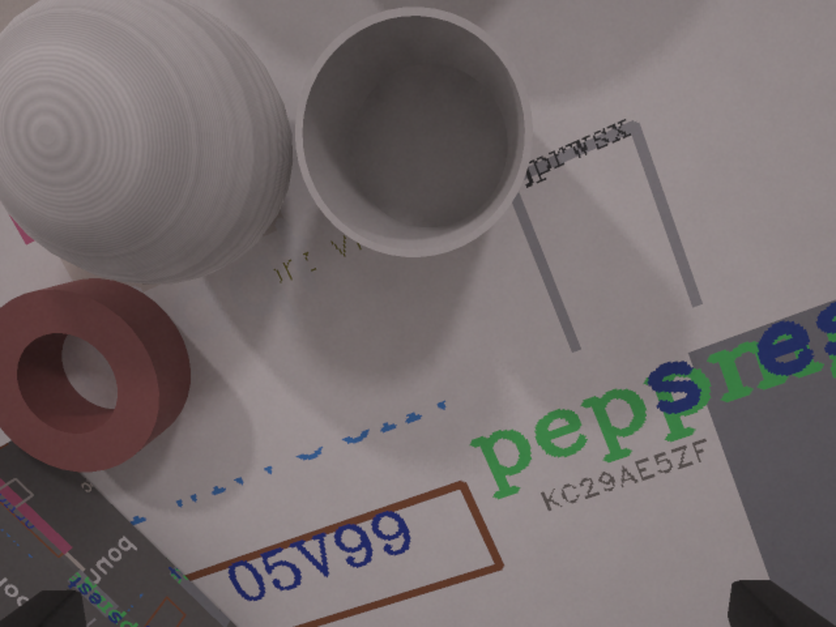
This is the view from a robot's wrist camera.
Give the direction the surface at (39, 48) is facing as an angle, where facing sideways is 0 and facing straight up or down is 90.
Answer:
approximately 66 deg
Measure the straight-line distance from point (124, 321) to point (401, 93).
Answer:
approximately 10.2 centimetres
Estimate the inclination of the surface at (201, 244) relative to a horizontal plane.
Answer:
approximately 63 deg
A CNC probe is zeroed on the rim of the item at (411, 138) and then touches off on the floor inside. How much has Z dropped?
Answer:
approximately 4.2 centimetres
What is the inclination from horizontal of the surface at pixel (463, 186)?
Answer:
approximately 0 deg
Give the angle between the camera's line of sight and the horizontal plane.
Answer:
approximately 75 deg
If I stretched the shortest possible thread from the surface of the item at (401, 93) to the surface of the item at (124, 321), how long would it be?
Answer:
approximately 7.3 centimetres
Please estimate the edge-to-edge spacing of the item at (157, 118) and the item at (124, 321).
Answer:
approximately 2.0 centimetres
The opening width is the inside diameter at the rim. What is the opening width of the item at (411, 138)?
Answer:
approximately 4.7 centimetres
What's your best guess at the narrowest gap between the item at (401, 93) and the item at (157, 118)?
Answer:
approximately 0.6 centimetres
